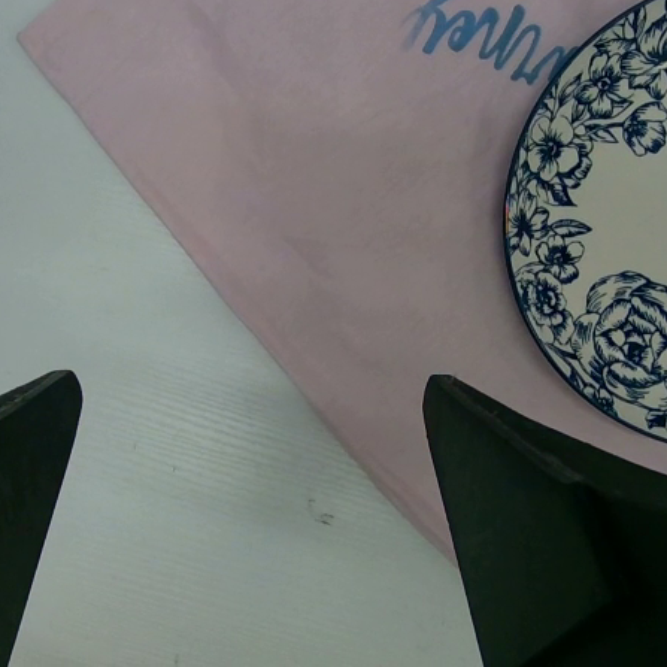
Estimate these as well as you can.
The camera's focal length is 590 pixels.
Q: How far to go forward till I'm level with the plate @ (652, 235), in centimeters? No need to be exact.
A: 13
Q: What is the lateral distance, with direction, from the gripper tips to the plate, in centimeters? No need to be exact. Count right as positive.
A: +19
